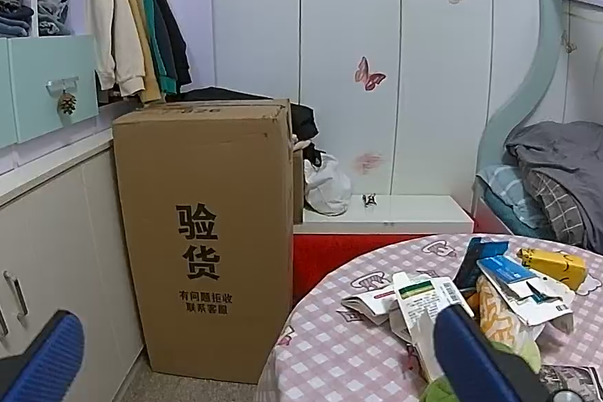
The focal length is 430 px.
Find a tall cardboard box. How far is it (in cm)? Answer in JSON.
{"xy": [205, 173], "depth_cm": 104.9}
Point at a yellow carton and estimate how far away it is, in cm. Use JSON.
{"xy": [567, 267], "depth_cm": 41.7}
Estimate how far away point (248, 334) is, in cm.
119.3
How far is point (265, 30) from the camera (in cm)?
159.4
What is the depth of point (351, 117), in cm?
166.2
